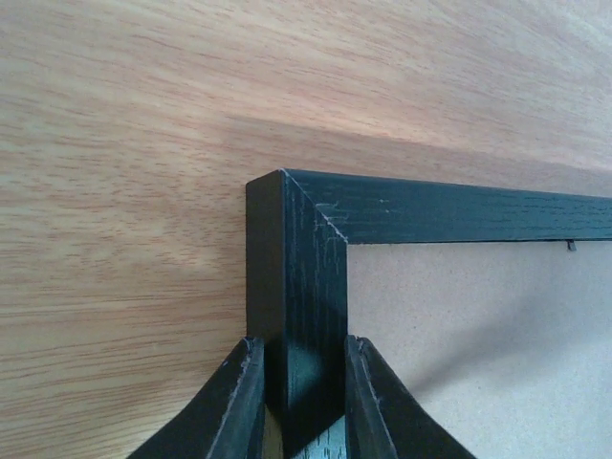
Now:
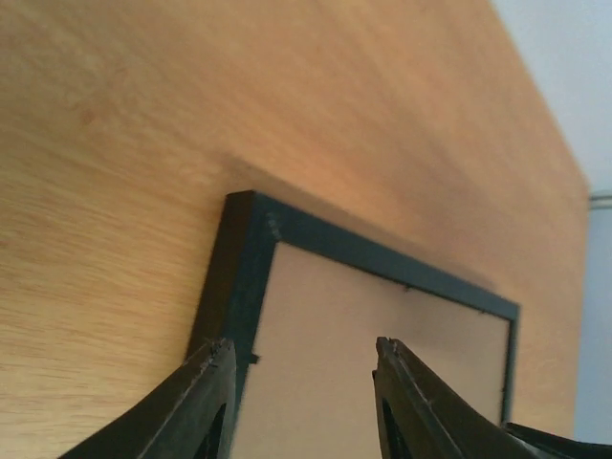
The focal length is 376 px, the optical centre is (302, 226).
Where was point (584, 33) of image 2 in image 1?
out of view
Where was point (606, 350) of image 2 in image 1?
out of view
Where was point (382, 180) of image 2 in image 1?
[464, 115]
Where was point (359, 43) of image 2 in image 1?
out of view
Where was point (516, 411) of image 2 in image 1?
out of view
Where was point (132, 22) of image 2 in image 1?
out of view
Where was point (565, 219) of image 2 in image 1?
out of view
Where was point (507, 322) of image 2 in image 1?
out of view
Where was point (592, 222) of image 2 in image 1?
out of view
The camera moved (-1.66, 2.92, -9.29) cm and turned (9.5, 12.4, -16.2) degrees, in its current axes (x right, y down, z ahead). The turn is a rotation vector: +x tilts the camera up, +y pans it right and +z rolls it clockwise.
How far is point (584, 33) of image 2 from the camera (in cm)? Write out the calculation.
Same point in image 1: out of view, so can't triangulate
Depth by eye ≈ 41.9 cm
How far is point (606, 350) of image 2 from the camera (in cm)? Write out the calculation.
Same point in image 1: out of view, so can't triangulate
Depth by eye ≈ 64.5 cm
